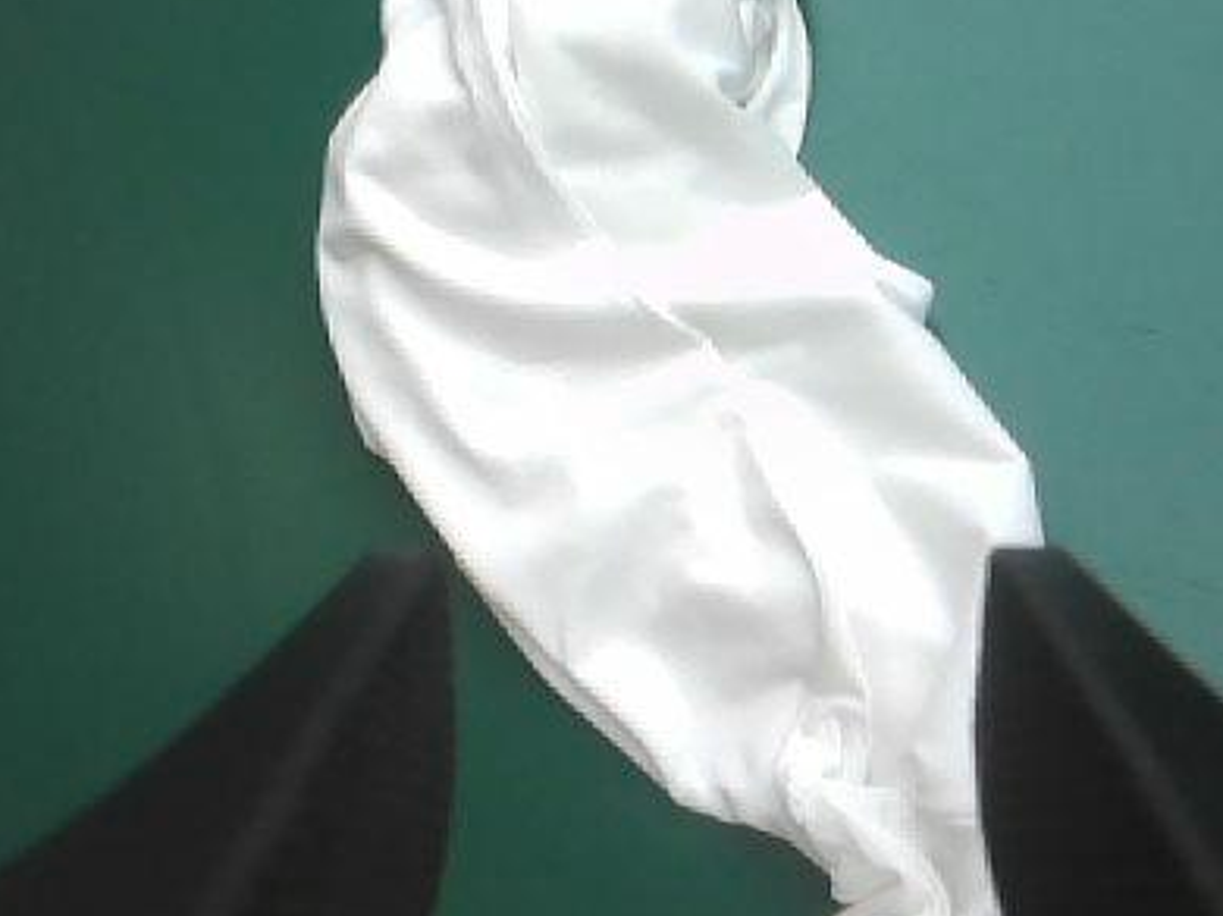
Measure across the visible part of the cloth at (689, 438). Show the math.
Actual size ≈ 16.3 cm
Opposite edges: (427, 511), (950, 367)
Size in the image = sqrt((950 - 427)^2 + (511 - 367)^2) = 542 px
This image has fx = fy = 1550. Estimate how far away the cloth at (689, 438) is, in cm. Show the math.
Distance = focal length * actual size / size in the image = 1550 * 16.3 / 542 = 46.6 cm
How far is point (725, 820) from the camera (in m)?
0.422
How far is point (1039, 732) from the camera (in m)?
0.101
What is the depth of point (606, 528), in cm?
45.6
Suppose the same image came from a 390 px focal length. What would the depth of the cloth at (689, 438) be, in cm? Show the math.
Distance = focal length * actual size / size in the image = 390 * 16.3 / 542 = 11.7 cm
